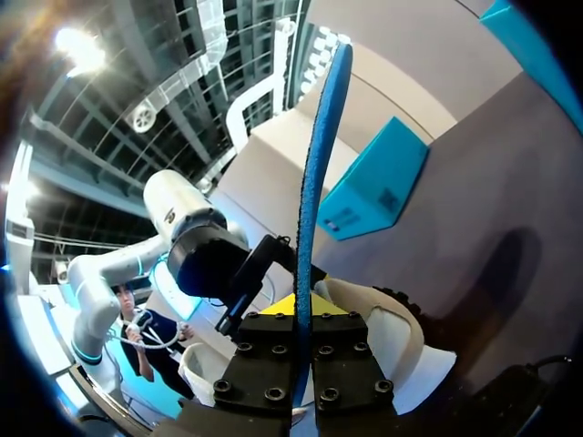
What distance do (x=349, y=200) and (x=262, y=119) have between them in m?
6.415

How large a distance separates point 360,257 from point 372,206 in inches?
4.80

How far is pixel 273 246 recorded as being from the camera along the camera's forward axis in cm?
19.3

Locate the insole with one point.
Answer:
(317,172)

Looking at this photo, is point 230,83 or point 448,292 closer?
point 448,292

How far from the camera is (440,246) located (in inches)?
7.87

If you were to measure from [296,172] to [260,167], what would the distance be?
0.372 m

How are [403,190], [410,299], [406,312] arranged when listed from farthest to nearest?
[403,190] > [410,299] > [406,312]

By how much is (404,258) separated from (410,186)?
22.0cm

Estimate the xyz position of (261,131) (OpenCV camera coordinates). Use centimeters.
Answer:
(-41.8, -91.6, 171.3)

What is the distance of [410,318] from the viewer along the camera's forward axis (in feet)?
0.342

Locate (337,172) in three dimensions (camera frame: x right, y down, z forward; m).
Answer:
(0.330, -0.510, 1.834)

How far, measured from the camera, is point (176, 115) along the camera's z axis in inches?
132.79

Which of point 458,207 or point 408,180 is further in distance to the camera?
point 408,180

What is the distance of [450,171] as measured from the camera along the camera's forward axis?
10.81 inches

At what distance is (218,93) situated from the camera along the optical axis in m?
3.863

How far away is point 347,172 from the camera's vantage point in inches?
30.56

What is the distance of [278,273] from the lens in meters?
1.944
